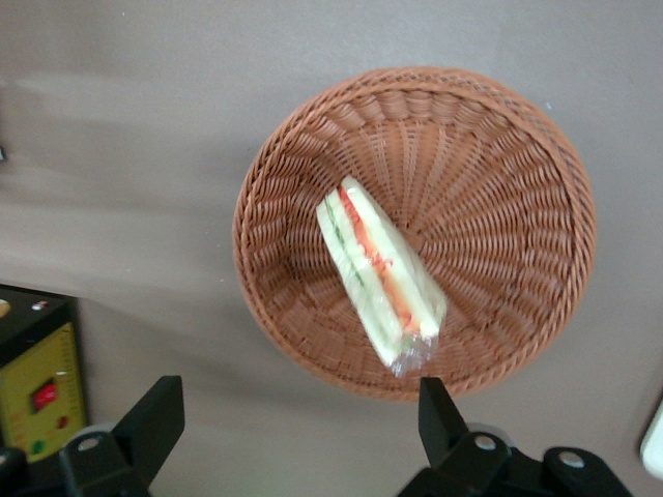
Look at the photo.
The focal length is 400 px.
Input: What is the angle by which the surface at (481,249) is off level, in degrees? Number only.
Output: 6
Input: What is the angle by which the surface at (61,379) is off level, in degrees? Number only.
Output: 90
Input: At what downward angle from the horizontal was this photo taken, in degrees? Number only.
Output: 69
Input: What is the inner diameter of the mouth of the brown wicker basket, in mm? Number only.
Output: 272
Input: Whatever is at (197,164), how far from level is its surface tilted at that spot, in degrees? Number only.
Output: 0
